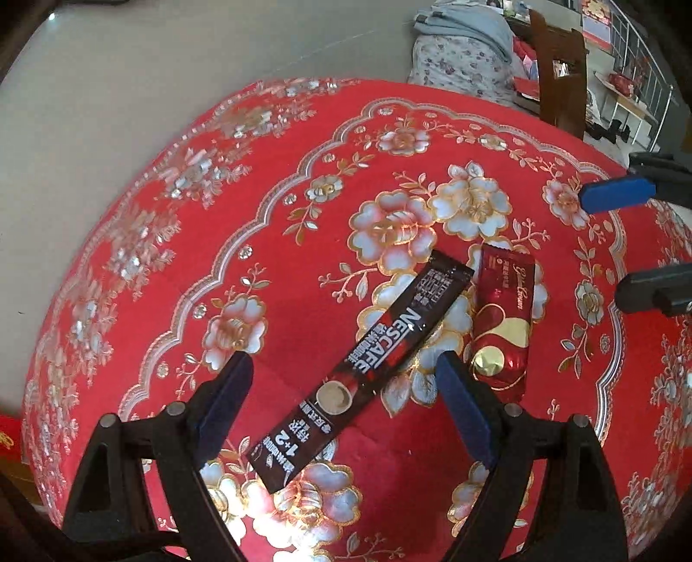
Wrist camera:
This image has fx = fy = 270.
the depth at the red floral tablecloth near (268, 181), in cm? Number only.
20.3
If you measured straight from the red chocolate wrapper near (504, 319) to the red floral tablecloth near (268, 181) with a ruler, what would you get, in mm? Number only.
196
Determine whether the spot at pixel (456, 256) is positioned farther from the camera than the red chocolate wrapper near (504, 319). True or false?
True
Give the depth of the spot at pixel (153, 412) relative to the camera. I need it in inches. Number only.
5.0
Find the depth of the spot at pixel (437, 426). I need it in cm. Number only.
10.4
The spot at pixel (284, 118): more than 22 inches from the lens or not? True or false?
False
